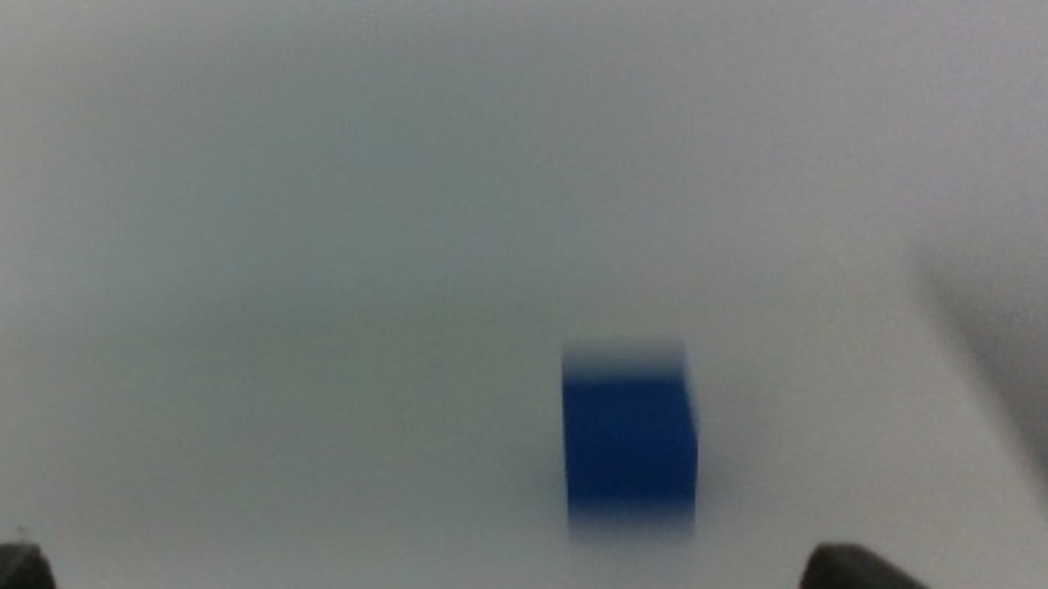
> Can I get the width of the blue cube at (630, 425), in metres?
0.047 m.
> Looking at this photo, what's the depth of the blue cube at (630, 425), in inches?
17.8 in.
